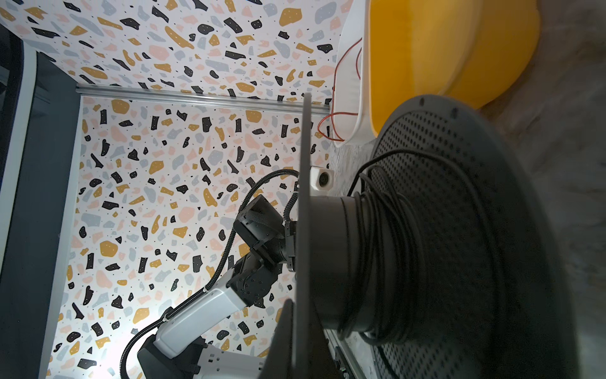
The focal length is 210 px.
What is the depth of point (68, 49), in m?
0.626
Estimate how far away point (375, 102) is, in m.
0.294
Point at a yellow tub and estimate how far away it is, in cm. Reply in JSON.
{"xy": [455, 49], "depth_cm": 23.2}
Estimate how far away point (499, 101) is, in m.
0.185
